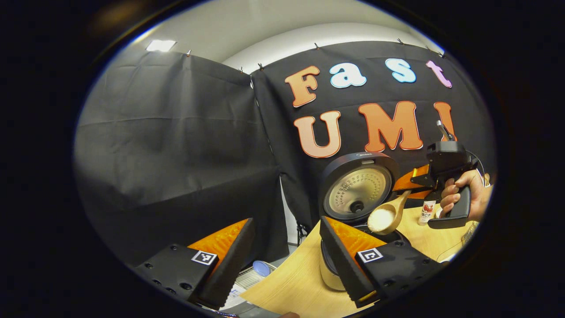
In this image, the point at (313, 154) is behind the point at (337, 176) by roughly sixty-two centimetres.
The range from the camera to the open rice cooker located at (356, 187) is thirty-three centimetres.
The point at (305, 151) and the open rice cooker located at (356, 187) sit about sixty-five centimetres from each other.
